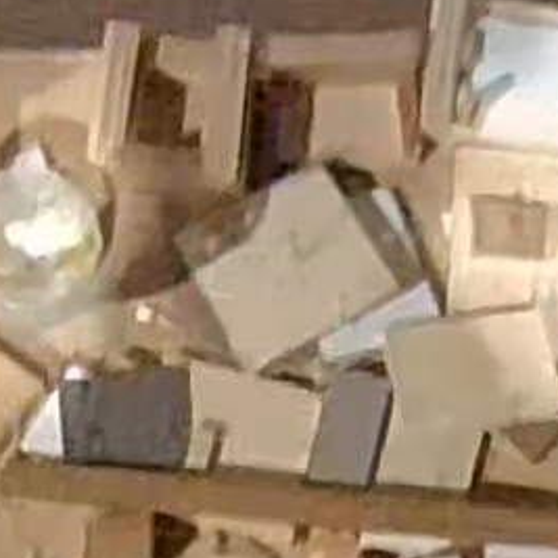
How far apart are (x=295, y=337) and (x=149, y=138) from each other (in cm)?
12.9

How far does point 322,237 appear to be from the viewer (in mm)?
726

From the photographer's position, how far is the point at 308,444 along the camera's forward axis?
69.6cm

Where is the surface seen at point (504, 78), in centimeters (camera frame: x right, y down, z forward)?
(12.1, -10.8, 77.5)

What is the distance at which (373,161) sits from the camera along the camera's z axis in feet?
2.474

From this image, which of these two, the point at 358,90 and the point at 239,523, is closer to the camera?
the point at 239,523

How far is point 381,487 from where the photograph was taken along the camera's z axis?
693mm

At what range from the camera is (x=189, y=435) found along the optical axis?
69.1 centimetres

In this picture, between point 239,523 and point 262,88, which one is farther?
point 262,88

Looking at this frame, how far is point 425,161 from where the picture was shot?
75.4cm

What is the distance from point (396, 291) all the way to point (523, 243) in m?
0.073

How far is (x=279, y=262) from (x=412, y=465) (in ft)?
0.397

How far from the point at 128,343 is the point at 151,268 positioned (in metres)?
0.050

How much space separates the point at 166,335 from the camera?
0.713 meters

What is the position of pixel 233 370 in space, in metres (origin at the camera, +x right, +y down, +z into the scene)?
(-0.023, 0.045, 0.704)

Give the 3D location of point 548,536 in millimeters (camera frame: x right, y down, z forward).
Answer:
(129, 123, 692)

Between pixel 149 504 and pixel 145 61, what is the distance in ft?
0.745

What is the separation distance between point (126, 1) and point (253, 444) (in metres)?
0.639

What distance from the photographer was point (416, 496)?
69.2 centimetres

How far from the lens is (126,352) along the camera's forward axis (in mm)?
703
